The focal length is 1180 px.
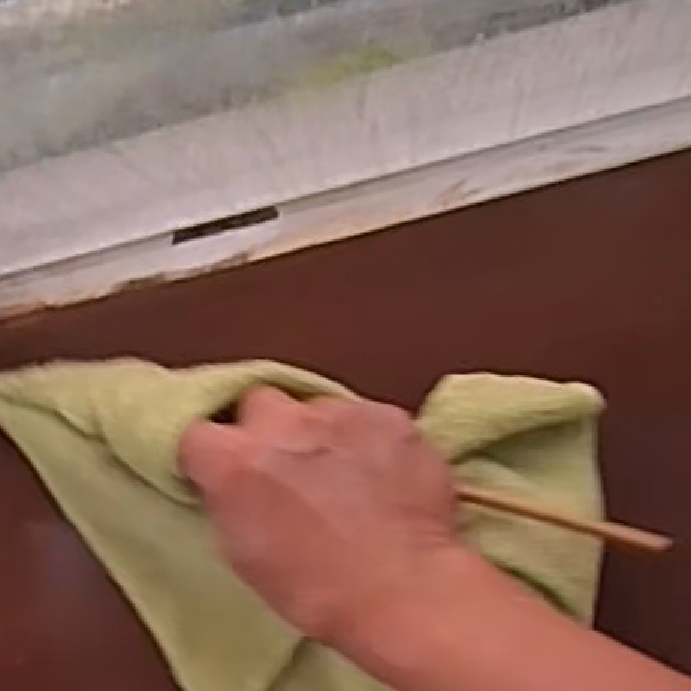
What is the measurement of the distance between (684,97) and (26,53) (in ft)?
2.70

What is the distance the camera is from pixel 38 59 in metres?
1.12

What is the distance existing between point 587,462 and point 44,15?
0.87 m

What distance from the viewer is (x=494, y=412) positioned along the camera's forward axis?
40.8cm

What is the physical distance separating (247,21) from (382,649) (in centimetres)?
87.1

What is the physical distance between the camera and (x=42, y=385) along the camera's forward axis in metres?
0.44

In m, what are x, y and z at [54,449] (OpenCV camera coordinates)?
(-0.108, 0.039, 0.440)

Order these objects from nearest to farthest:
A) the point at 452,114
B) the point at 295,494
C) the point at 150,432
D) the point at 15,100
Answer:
the point at 295,494 < the point at 150,432 < the point at 452,114 < the point at 15,100

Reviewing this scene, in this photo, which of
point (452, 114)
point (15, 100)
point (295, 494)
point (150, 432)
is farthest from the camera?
point (15, 100)

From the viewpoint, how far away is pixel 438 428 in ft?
1.34

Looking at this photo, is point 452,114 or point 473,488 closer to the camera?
point 473,488

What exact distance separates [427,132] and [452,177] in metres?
0.02

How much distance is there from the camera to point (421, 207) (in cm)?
45.7

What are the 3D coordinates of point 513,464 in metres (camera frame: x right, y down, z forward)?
(0.060, 0.042, 0.414)

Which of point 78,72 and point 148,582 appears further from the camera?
point 78,72

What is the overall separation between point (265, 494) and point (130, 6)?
86.1cm

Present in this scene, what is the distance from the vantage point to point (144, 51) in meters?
1.13

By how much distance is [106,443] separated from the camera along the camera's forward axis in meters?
0.42

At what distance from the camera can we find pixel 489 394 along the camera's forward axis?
42.1 centimetres

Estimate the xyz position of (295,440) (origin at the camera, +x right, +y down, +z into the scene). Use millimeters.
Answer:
(-16, 30, 373)

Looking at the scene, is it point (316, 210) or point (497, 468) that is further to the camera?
point (316, 210)

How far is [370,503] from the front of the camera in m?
0.36

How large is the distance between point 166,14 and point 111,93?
0.09 m
